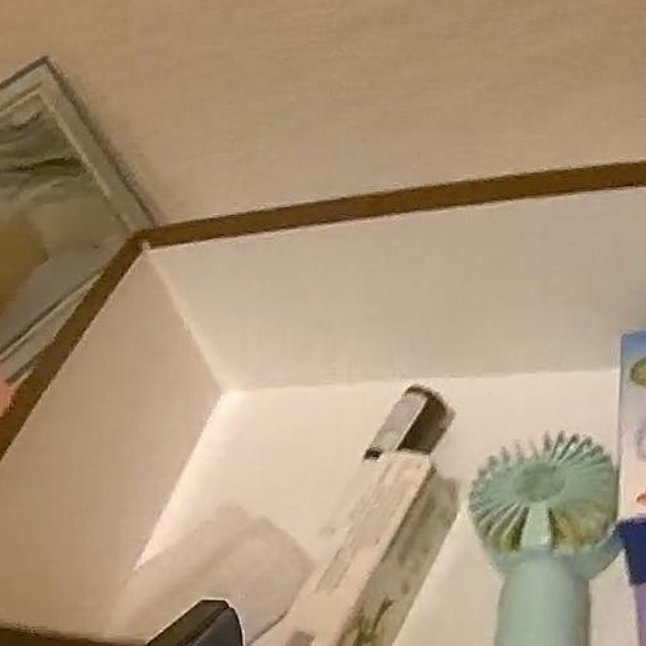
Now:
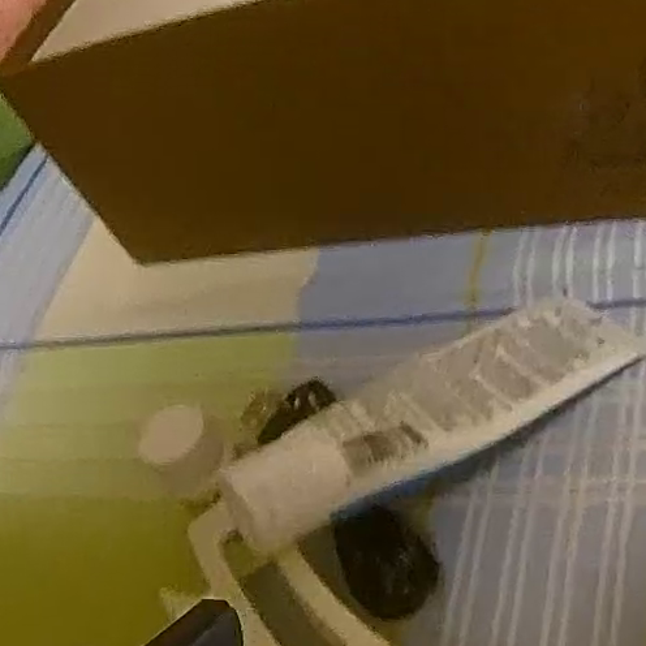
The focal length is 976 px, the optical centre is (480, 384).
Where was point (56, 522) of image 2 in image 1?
out of view
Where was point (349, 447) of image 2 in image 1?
out of view
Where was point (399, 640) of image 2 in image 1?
out of view
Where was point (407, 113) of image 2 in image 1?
out of view
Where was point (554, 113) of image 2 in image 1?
out of view
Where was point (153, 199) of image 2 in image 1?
out of view
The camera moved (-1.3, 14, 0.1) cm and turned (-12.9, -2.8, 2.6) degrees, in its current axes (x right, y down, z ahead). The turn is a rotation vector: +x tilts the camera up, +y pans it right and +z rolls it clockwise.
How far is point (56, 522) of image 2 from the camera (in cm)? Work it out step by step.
In image 1: out of view, so can't triangulate
Depth by eye ≈ 35.2 cm
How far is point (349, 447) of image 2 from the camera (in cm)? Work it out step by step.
In image 1: out of view, so can't triangulate
Depth by eye ≈ 27.2 cm
